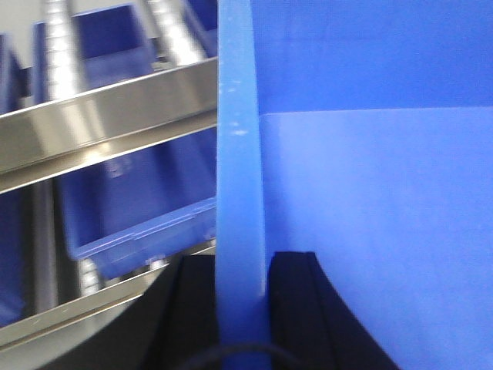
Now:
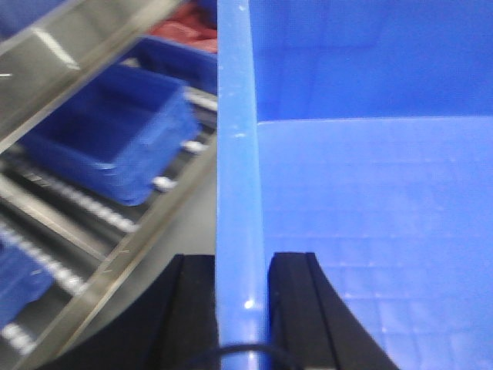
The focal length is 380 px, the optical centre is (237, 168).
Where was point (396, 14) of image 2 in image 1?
out of view
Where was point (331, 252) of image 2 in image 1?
[345, 234]
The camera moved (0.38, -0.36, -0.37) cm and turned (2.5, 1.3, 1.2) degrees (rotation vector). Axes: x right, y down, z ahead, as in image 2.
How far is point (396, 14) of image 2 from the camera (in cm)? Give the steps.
Same point in image 1: out of view, so can't triangulate
Depth: about 28.0 cm
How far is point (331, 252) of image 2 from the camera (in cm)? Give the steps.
Same point in image 1: (345, 234)
Lens distortion: small
With the camera's turn undone = (345, 234) rotated by (-2.5, -1.3, -1.2) degrees = (338, 249)
Parallax in x = 338 - 331 = 7 px, too small to triangulate
Depth: about 28.3 cm
